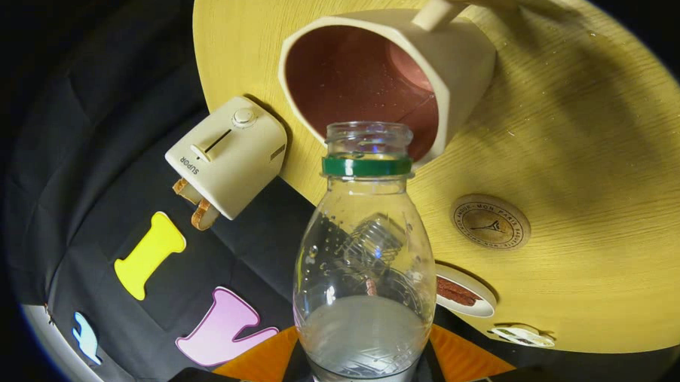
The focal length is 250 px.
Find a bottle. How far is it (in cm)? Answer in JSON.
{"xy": [365, 286], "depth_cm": 8.3}
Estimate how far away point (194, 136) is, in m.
0.256
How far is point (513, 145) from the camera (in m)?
0.166
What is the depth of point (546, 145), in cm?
14.3
